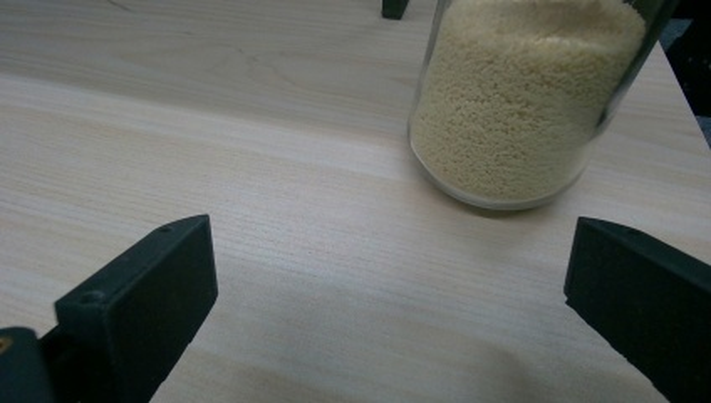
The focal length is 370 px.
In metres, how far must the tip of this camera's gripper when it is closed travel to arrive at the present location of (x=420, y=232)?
0.022

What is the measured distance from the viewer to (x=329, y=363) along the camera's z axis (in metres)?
0.102

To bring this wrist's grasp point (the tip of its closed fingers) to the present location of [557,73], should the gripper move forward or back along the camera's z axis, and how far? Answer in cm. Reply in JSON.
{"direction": "back", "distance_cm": 2.1}

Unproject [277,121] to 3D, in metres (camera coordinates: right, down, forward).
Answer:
(-0.035, -0.037, 0.166)

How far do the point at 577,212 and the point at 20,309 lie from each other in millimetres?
191

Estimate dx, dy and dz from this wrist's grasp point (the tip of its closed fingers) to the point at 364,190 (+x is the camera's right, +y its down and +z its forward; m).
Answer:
(-0.005, -0.013, 0.028)

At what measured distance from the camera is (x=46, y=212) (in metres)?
0.136

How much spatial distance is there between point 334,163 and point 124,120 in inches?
4.06

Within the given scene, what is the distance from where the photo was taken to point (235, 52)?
204 mm

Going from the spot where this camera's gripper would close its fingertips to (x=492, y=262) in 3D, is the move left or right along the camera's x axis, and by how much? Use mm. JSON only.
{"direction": "right", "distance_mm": 37}

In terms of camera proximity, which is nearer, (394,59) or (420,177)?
(420,177)

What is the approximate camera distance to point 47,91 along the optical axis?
18.3cm

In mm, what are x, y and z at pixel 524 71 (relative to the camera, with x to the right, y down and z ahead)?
(44, -34, 93)

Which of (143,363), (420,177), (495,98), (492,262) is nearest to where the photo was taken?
(143,363)

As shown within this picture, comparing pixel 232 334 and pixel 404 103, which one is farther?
pixel 404 103

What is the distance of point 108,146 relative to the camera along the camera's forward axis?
0.157 m

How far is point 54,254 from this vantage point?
12.5cm

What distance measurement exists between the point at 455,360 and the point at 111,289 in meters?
0.087

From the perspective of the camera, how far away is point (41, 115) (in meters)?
0.172

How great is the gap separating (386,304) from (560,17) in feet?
0.295

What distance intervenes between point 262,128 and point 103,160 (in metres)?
0.068

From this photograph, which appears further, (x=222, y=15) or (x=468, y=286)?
(x=222, y=15)

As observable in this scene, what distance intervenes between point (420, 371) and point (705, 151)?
0.157 m

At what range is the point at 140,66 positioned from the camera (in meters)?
0.197

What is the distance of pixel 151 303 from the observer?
0.058 m

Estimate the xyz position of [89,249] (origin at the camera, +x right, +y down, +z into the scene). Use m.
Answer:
(-0.092, 0.016, 0.126)

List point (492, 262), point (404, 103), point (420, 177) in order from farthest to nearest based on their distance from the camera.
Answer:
point (404, 103)
point (420, 177)
point (492, 262)
